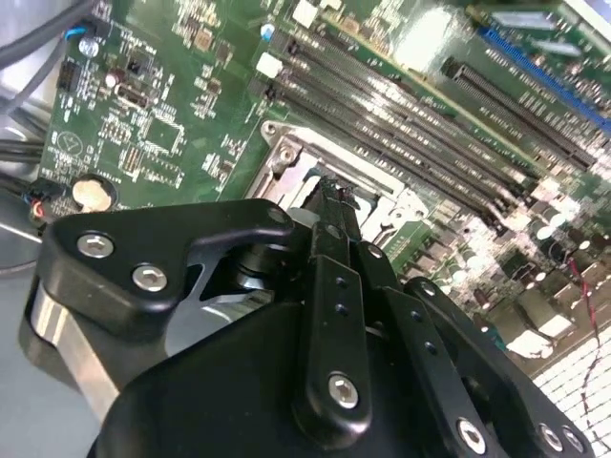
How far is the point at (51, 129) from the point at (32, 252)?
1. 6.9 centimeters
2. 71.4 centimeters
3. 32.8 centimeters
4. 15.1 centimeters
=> 1. 6.9 centimeters
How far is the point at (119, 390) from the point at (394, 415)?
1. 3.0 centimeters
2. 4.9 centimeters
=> 2. 4.9 centimeters
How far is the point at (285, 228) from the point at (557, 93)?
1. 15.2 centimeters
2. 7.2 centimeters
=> 1. 15.2 centimeters
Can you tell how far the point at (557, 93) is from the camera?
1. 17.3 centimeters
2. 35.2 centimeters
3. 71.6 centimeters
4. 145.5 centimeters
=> 1. 17.3 centimeters
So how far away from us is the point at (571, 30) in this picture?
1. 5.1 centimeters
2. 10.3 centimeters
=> 2. 10.3 centimeters
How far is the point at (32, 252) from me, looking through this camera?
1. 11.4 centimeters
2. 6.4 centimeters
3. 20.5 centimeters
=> 3. 20.5 centimeters
